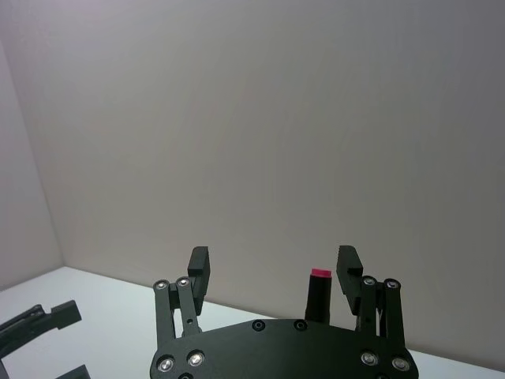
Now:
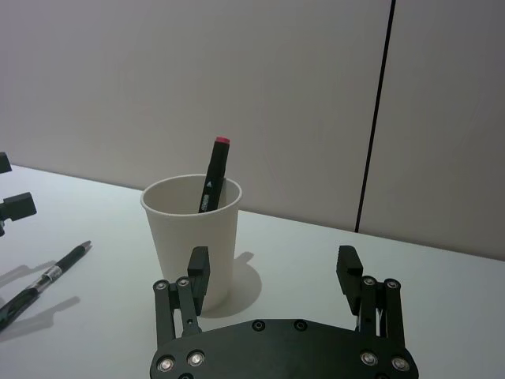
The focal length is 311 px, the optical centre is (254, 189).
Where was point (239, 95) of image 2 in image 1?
[333, 195]
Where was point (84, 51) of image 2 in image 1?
[169, 169]
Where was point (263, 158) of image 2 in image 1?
[375, 269]
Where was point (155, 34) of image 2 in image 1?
[233, 142]
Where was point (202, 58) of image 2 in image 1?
[284, 158]
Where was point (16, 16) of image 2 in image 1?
[117, 148]
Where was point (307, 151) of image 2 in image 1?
[438, 258]
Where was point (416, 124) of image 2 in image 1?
out of view
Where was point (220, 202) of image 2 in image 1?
hidden
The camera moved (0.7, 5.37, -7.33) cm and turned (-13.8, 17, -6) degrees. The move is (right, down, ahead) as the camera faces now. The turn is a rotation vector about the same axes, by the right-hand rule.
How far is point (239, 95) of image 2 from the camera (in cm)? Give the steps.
Match in image 1: (333, 195)
Lens distortion: small
With the camera's turn undone = (333, 195) rotated by (13.8, -17, 6) degrees = (242, 123)
Parallax in y = 123 - 95 = 28 px
Pixels from centre = 123 - 189 = -66 px
Depth = (focal length * move down - pixels from centre * move ahead) / parallax = (311 * 5.37 - (-66) * (-7.33)) / 28 = (1670.07 - 483.78) / 28 = 1186.29 / 28 = 42.4 cm
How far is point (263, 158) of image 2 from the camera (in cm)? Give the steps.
Match in image 1: (375, 269)
Lens distortion: small
With the camera's turn undone = (375, 269) rotated by (13.8, -17, 6) degrees = (270, 196)
Parallax in y = 196 - 158 = 38 px
Pixels from centre = 196 - 189 = 7 px
Depth = (focal length * move down - pixels from centre * move ahead) / parallax = (311 * 5.37 - 7 * (-7.33)) / 38 = (1670.07 - (-51.31)) / 38 = 1721.38 / 38 = 45.3 cm
